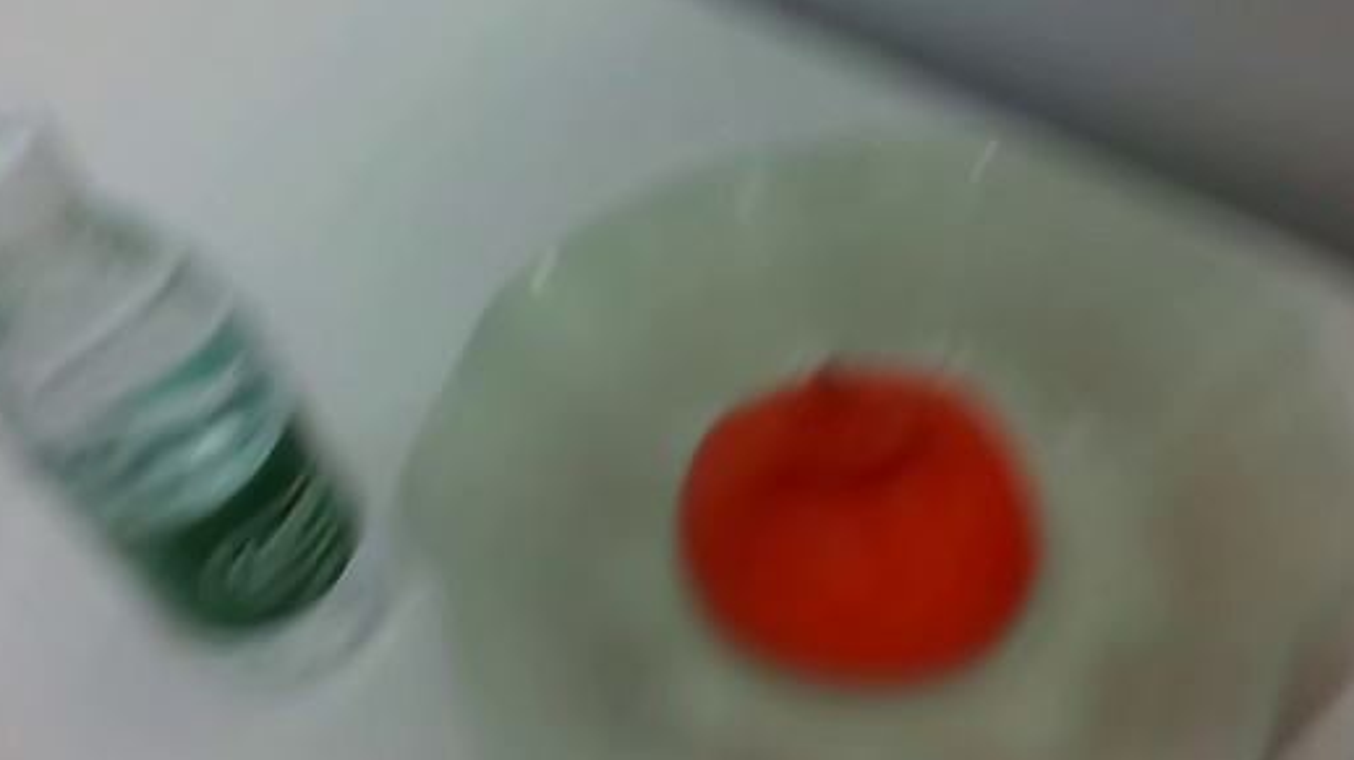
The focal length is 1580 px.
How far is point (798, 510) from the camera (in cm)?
36.2
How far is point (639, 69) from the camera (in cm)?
57.0
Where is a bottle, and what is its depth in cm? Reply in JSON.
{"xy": [139, 413], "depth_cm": 33.9}
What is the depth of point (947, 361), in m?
0.442
